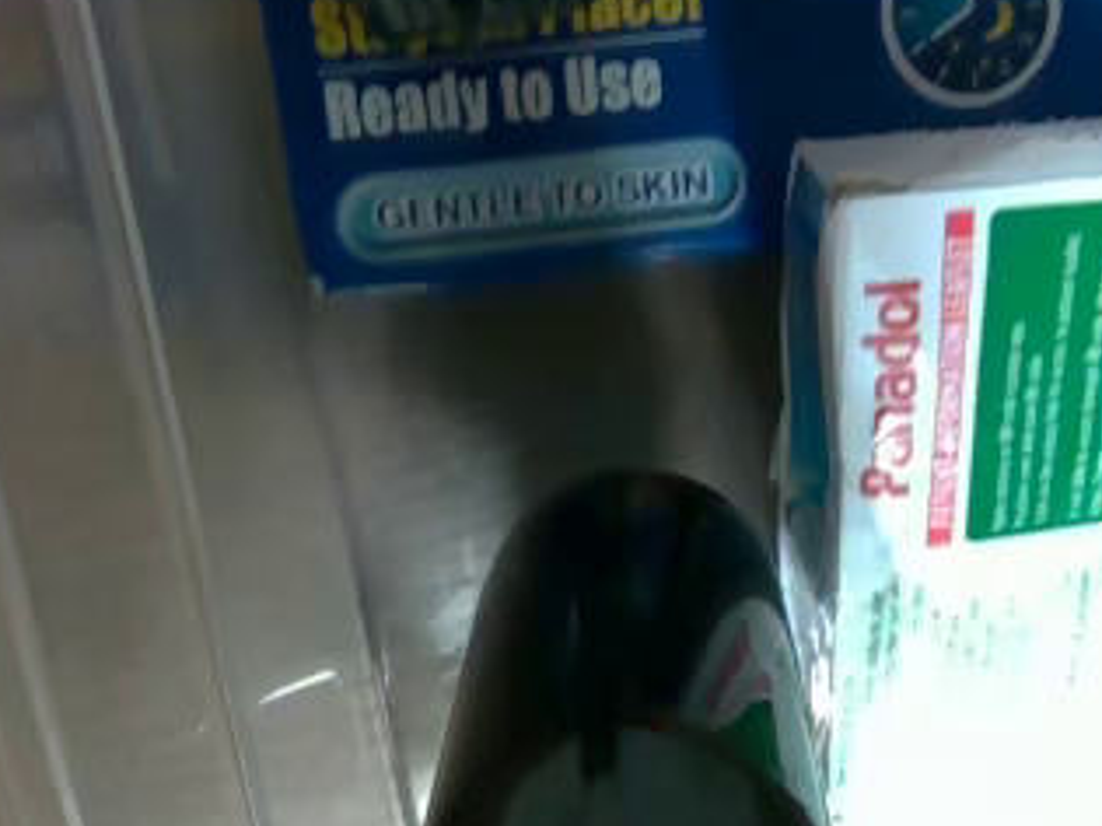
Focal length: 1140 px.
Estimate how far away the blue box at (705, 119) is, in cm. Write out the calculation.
Real span ≈ 8.7 cm
Edges: (281, 119), (1054, 119)
Span in the image = 1054 - 281 = 773 px
Distance from the camera = focal length × real span / span in the image = 1140 × 8.7 / 773 = 12.8 cm
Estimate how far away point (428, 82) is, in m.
0.121
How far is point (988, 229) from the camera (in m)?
0.106
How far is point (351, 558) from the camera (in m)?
0.166
